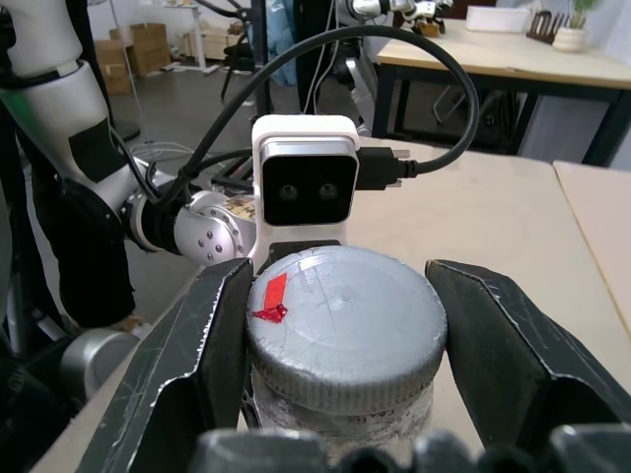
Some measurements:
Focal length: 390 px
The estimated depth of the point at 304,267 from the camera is 9.6 centimeters.
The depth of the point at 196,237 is 27.7 centimeters.
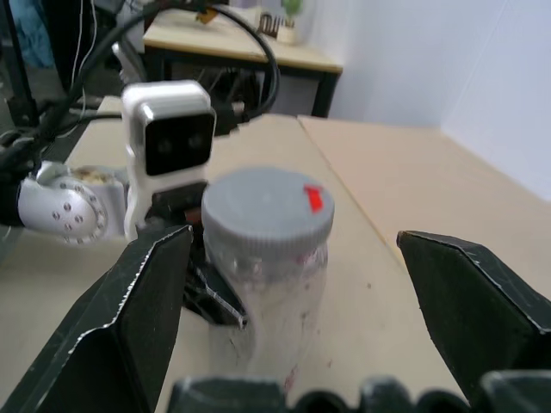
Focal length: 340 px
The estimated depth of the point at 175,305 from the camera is 8.4 centimeters.
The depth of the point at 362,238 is 40.3 centimeters.
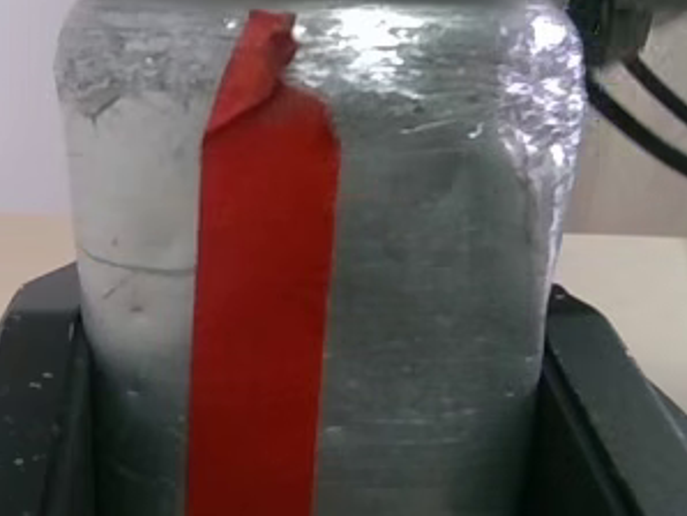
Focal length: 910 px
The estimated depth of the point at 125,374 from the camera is 6.8 centimeters.
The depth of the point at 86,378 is 7.0 centimeters.
